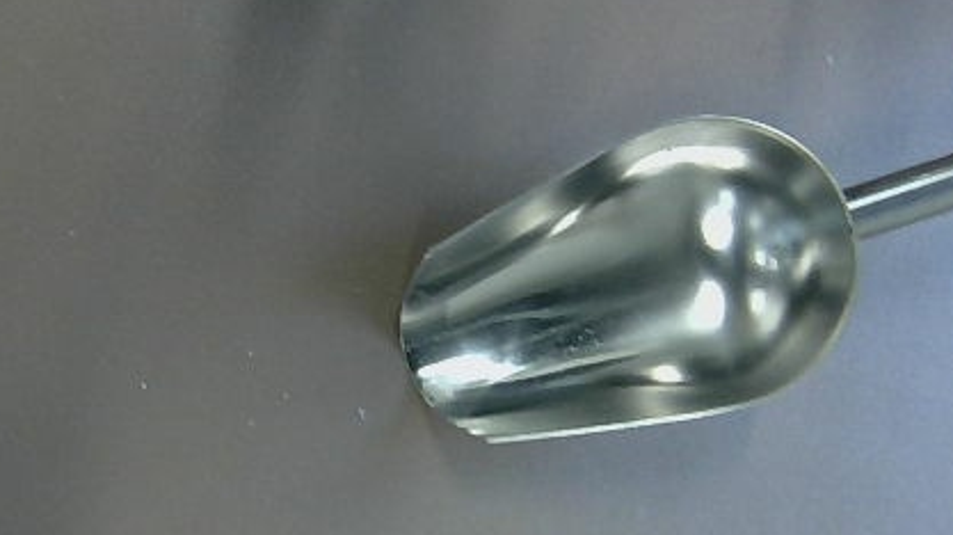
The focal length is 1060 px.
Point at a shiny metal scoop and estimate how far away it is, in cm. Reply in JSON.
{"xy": [666, 284], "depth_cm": 35.4}
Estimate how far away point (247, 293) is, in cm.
36.1
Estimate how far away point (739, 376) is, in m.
0.35
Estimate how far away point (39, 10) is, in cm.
35.7
